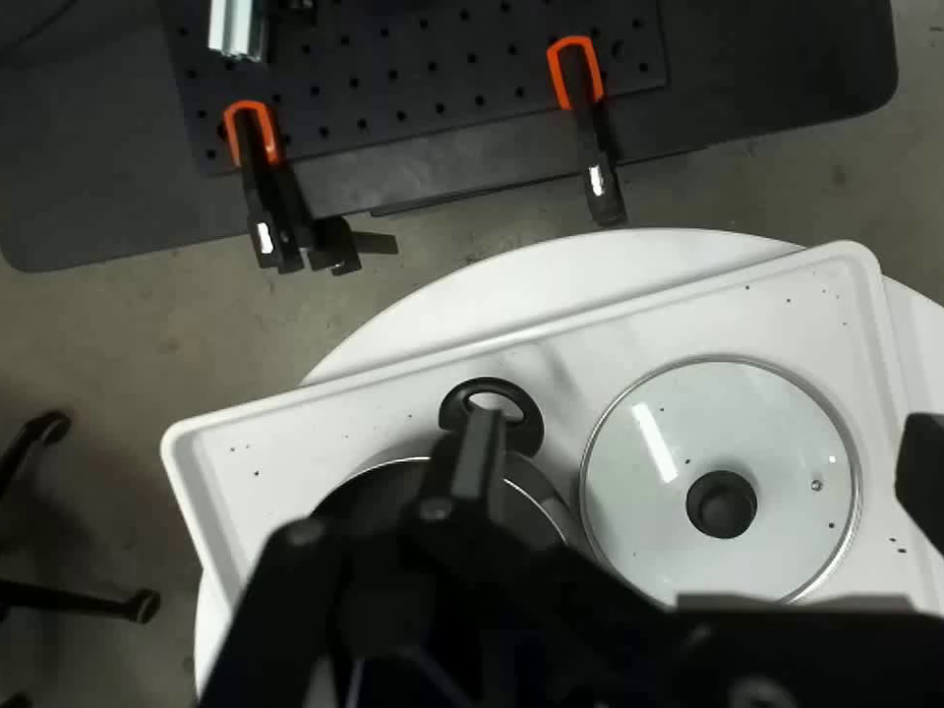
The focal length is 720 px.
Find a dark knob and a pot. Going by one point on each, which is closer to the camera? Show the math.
Dark knob: at (721, 502), depth ~ 58.7 cm
Pot: at (367, 502), depth ~ 67.5 cm
Compare the depths: 58.7 < 67.5
Closer to the camera: dark knob
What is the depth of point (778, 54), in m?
0.439
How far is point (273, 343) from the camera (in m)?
1.510
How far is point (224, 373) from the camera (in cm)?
153.2
